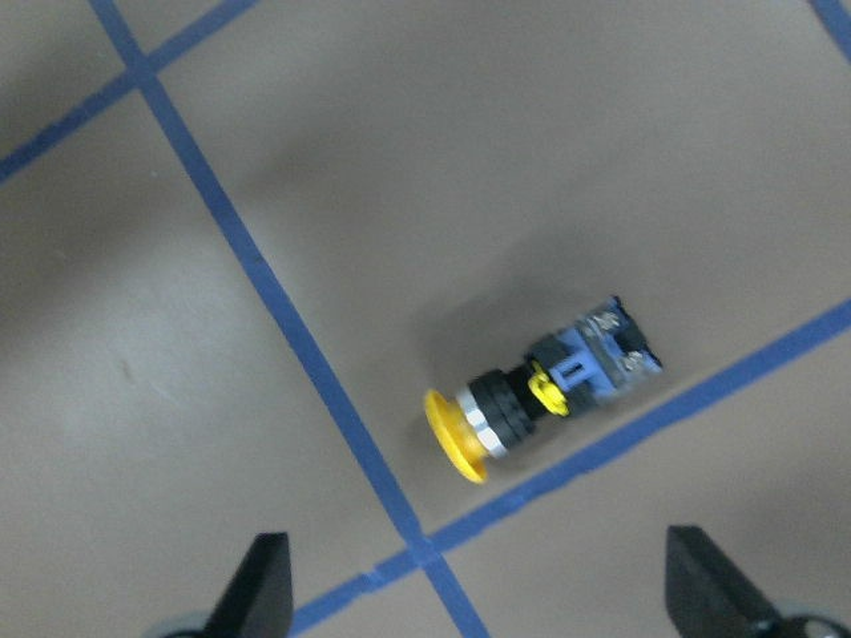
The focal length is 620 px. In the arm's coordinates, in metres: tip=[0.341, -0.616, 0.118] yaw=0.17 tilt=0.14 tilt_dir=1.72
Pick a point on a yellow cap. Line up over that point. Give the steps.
Yellow cap: at (462, 445)
Where the gripper would land: (459, 467)
Offset right in the picture ≈ 0.002 m
Offset up in the picture ≈ 0.009 m
Picture right, in the arm's axes = (cos(yaw), sin(yaw)) = (cos(0.17), sin(0.17)) = (0.986, 0.169)
Picture up, in the arm's axes = (-sin(yaw), cos(yaw)) = (-0.169, 0.986)
Move = offset right × picture right + offset up × picture up = 0.002 × (0.986, 0.169) + 0.009 × (-0.169, 0.986) = (0.000, 0.009) m
Target = tip + move = (0.341, -0.616) + (0.000, 0.009) = (0.341, -0.607) m
Distance to move = √(0.000² + 0.009²) = 0.009 m
Lined up before the move (within 0.02 m)? 0.009 < 0.02, so yes
